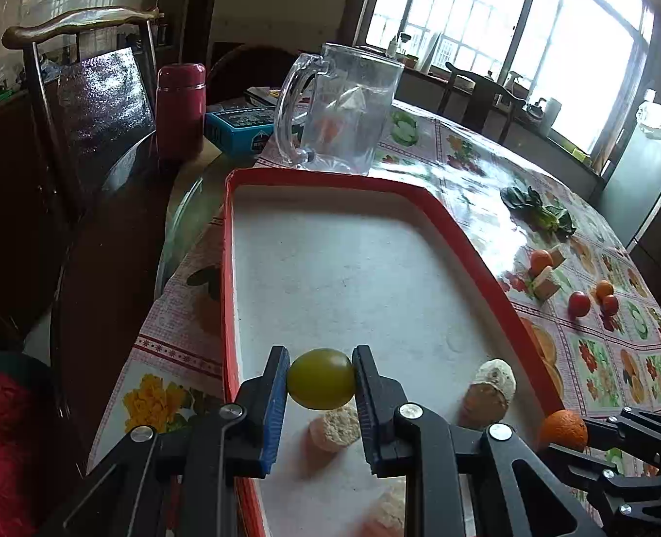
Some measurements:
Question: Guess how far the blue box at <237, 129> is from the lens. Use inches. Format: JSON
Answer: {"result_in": 11.9}

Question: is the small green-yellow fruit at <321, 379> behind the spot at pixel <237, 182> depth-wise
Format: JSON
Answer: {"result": false}

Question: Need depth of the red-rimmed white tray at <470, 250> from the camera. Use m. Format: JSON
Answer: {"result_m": 0.247}

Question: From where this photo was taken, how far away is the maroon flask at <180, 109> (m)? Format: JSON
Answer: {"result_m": 0.303}

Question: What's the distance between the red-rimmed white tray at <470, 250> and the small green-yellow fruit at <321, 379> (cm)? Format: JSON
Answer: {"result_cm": 20.0}

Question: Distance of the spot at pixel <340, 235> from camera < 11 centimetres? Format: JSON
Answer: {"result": false}

